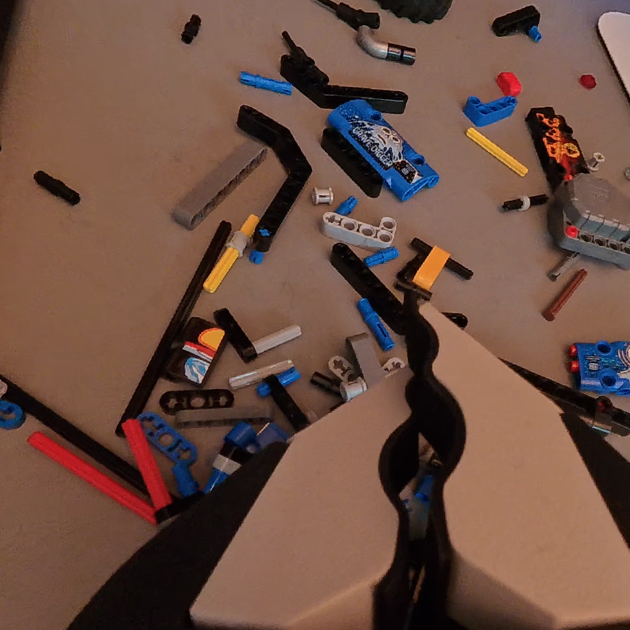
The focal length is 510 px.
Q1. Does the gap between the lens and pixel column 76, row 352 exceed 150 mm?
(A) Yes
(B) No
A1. (A)

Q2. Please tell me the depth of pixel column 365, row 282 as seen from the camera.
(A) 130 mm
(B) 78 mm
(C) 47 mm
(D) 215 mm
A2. (D)

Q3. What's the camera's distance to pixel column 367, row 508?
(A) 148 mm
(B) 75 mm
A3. (B)

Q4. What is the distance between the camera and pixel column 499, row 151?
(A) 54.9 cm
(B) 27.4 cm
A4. (B)

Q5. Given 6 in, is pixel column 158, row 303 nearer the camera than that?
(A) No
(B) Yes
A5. (A)

